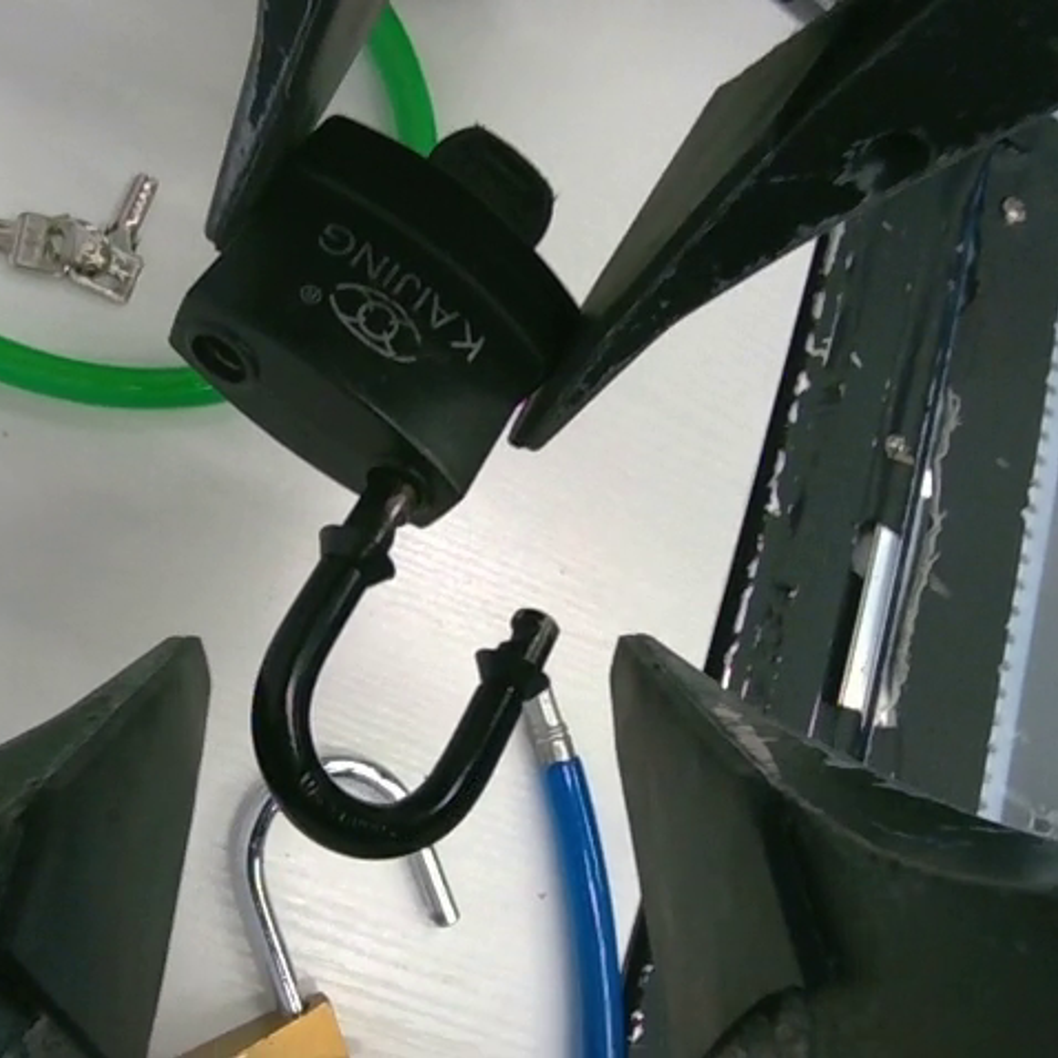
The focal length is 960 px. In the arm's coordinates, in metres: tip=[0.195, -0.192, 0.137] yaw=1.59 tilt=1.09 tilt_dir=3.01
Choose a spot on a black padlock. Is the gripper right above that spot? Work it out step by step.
Black padlock: at (377, 310)
Spot straight below the gripper: (287, 683)
Gap right in the image ≈ -0.008 m, after correcting for the viewing angle (in raw pixels, the point is right of the landing spot)
Gap up in the image ≈ 0.052 m
Image right, in the arm's axes = (cos(yaw), sin(yaw)) = (cos(1.59), sin(1.59)) = (-0.019, 1.000)
Image up, in the arm's axes = (-sin(yaw), cos(yaw)) = (-1.000, -0.019)
Move = gap right × image right + gap up × image up = -0.008 × (-0.019, 1.000) + 0.052 × (-1.000, -0.019) = (-0.052, -0.009) m
New position = tip + move = (0.195, -0.192) + (-0.052, -0.009) = (0.143, -0.201) m
Distance to move = √((-0.052)² + (-0.009)²) = 0.053 m
Lined up (within 0.02 m)? 0.053 ≥ 0.02, so no
